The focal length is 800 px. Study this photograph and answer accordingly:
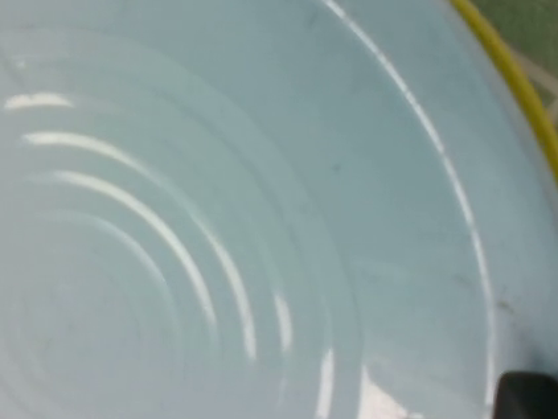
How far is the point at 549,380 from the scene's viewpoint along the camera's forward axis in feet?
0.367

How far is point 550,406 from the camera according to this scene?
0.333 ft

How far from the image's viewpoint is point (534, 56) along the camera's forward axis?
0.637ft

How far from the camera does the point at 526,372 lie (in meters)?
0.117

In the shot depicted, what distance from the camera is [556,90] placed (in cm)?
19.4

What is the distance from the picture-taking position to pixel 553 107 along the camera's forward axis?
0.639 ft
